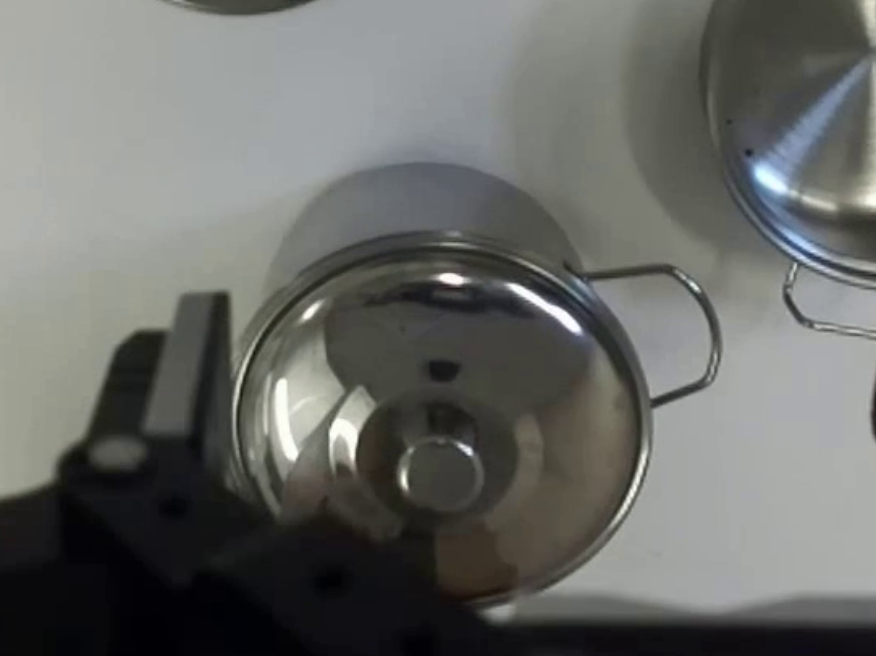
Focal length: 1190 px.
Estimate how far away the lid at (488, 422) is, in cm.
26.8
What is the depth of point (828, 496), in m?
0.34
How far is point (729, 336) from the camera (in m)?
0.33
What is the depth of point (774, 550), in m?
0.35
